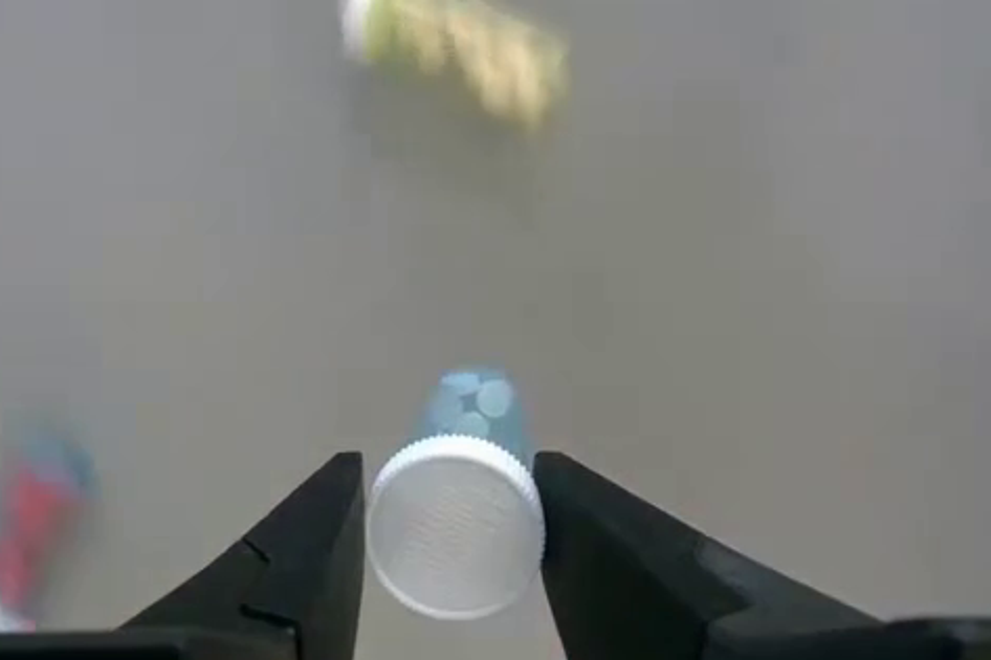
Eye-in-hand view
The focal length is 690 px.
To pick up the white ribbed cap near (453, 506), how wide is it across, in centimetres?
2.3 cm.
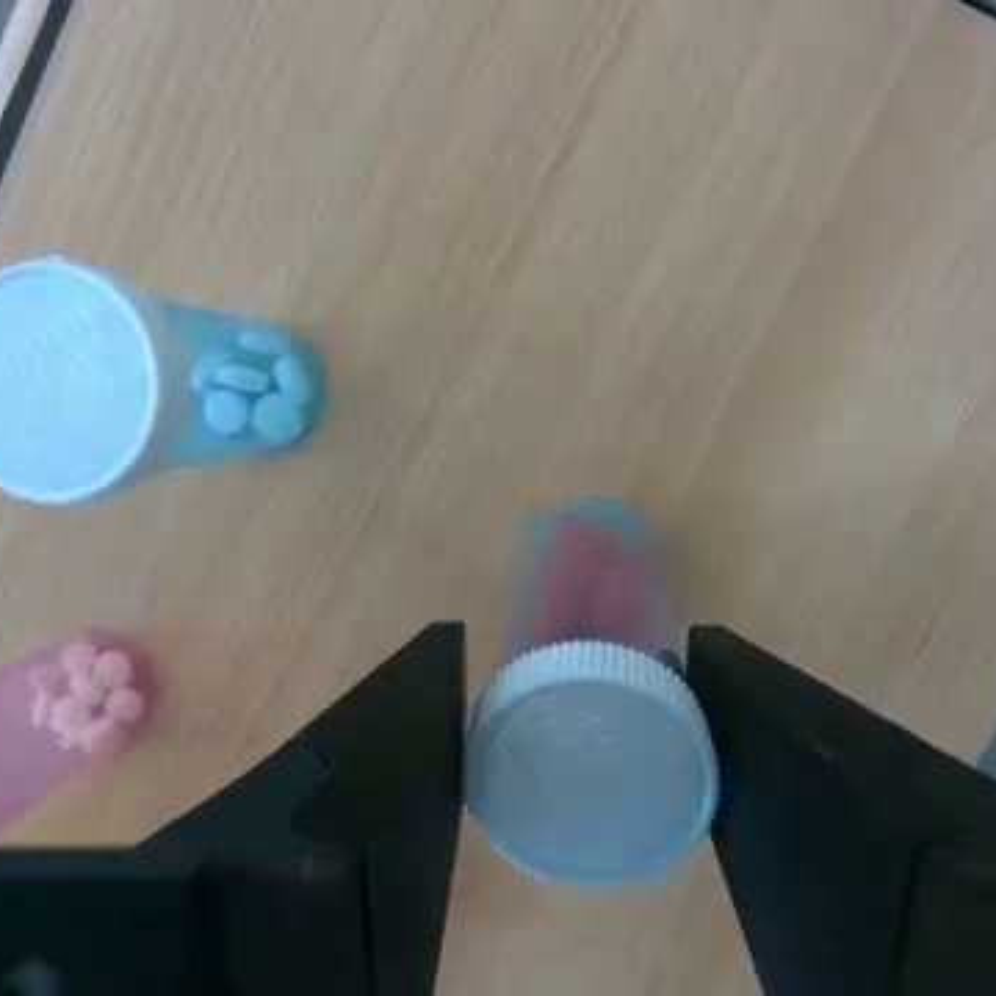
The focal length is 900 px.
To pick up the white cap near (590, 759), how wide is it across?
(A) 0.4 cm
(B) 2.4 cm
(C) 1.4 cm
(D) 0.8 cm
B
